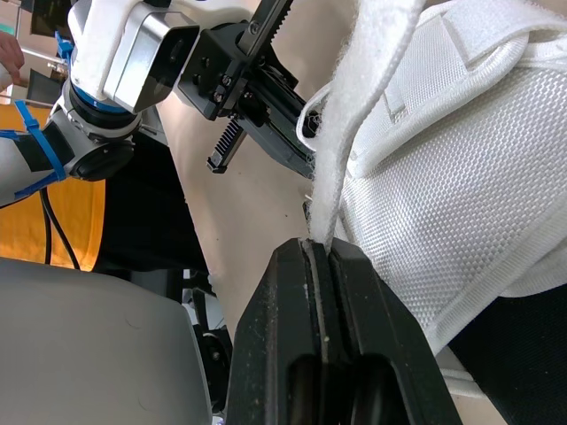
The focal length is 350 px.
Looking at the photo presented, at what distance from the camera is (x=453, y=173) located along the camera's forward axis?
0.353 ft

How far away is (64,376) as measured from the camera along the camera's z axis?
22.7 centimetres

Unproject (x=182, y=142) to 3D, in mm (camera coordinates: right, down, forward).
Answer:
(-114, -79, 377)

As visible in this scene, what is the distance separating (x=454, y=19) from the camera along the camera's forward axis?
0.376ft

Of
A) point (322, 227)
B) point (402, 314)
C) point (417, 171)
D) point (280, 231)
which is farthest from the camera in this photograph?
point (280, 231)

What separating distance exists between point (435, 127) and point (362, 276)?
71 millimetres

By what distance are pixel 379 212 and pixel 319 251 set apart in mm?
56

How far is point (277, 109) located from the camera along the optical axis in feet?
0.582

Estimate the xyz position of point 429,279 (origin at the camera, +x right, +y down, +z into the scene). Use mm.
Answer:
(44, 20, 107)

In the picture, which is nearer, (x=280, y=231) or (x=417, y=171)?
(x=417, y=171)

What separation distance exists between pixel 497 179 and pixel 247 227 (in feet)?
0.629

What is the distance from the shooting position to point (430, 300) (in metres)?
0.106

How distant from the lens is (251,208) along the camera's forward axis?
0.266 meters

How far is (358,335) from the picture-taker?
0.058 metres

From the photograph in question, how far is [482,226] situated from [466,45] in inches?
2.23

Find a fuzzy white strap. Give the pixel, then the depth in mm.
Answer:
(354, 116), 79 mm

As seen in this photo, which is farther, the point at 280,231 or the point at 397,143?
the point at 280,231

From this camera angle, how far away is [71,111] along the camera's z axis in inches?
10.82
